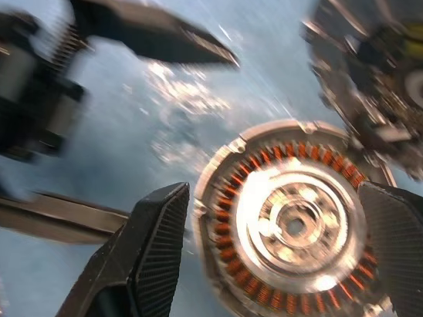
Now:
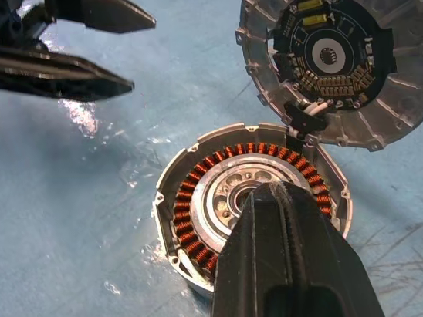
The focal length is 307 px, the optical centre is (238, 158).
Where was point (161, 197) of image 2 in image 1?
[203, 208]
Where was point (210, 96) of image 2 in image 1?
[256, 48]
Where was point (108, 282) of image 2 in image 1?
hidden
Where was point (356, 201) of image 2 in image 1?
hidden
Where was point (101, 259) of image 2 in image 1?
hidden
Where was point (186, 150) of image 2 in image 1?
[229, 151]
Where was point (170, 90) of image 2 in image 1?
hidden
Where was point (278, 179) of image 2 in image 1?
[330, 201]
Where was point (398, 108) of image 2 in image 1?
out of view
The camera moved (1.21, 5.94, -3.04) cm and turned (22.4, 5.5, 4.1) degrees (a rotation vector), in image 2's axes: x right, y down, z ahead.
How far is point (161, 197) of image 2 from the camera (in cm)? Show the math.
Same point in image 1: (203, 208)
Lens distortion: small
With the camera's turn undone = (203, 208) rotated by (-22.4, -5.5, -4.1) degrees = (173, 354)
Disparity in y = 354 - 197 = 157 px
Pixels from centre = 354 - 158 = 196 px
Depth = (focal length * move down - pixels from centre * move ahead) / disparity = (307 * 5.94 - 196 * (-3.04)) / 157 = (1823.58 - (-595.84)) / 157 = 2419.42 / 157 = 15.4 cm
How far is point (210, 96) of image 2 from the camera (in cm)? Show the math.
Same point in image 1: (256, 48)
Lens distortion: small
With the camera's turn undone = (256, 48) rotated by (-22.4, -5.5, -4.1) degrees = (223, 173)
Disparity in y = 173 - 96 = 77 px
Pixels from centre = 173 - 158 = 15 px
Depth = (focal length * move down - pixels from centre * move ahead) / disparity = (307 * 5.94 - 15 * (-3.04)) / 77 = (1823.58 - (-45.6)) / 77 = 1869.18 / 77 = 24.3 cm
